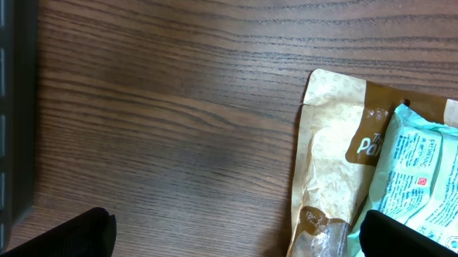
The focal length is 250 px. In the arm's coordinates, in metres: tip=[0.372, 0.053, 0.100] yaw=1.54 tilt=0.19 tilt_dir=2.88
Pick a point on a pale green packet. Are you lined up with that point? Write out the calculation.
Pale green packet: at (424, 187)
Spot straight below the gripper: (224, 140)
Offset right in the image: about 0.140 m
Offset up in the image: about -0.023 m
Image right, in the arm's axes = (cos(yaw), sin(yaw)) = (cos(1.54), sin(1.54)) = (0.031, 1.000)
Image up, in the arm's axes = (-sin(yaw), cos(yaw)) = (-1.000, 0.031)
Move = offset right * image right + offset up * image up = 0.140 * (0.031, 1.000) + (-0.023) * (-1.000, 0.031) = (0.027, 0.139) m
New position = tip + move = (0.372, 0.053) + (0.027, 0.139) = (0.399, 0.192) m
Length of the move = sqrt(0.027^2 + 0.139^2) = 0.142 m
Lined up (within 0.02 m)? 0.142 >= 0.02, so no
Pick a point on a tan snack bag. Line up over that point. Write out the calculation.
Tan snack bag: at (350, 106)
Spot straight below the gripper: (224, 140)
Offset right in the image: about 0.093 m
Offset up in the image: about 0.029 m
Image right, in the arm's axes = (cos(yaw), sin(yaw)) = (cos(1.54), sin(1.54)) = (0.031, 1.000)
Image up, in the arm's axes = (-sin(yaw), cos(yaw)) = (-1.000, 0.031)
Move = offset right * image right + offset up * image up = 0.093 * (0.031, 1.000) + 0.029 * (-1.000, 0.031) = (-0.026, 0.094) m
New position = tip + move = (0.372, 0.053) + (-0.026, 0.094) = (0.346, 0.147) m
Length of the move = sqrt((-0.026)^2 + 0.094^2) = 0.098 m
Lined up to begin with (within 0.02 m)? 0.098 >= 0.02, so no
